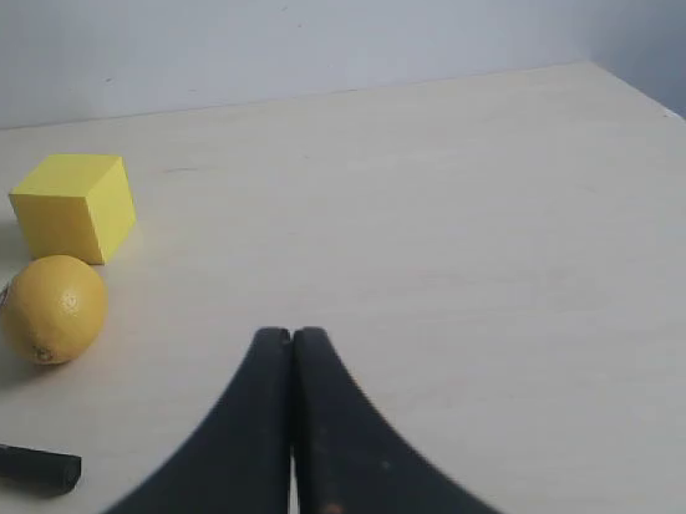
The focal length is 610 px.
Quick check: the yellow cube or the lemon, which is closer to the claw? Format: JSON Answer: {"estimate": "lemon"}
